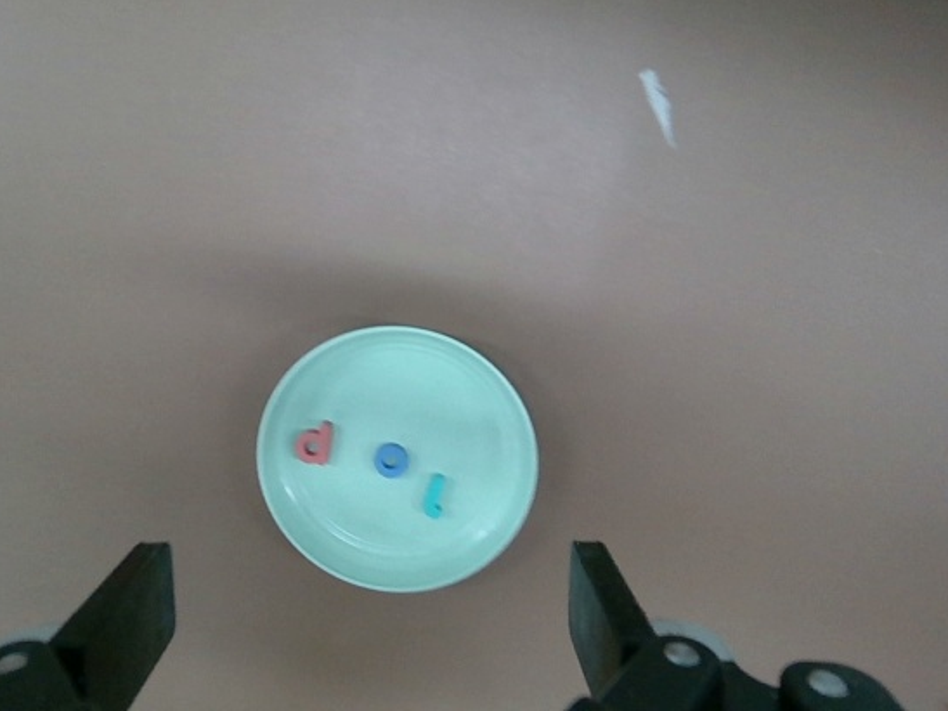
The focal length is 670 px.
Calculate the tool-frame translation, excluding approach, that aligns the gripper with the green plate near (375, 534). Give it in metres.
Left by 0.021 m, down by 0.143 m

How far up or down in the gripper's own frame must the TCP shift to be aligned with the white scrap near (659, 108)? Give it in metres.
Up by 0.167 m

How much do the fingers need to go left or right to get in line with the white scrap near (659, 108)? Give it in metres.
Right by 0.174 m

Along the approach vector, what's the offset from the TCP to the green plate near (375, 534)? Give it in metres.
0.331 m

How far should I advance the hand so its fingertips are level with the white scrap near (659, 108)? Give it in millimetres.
305 mm

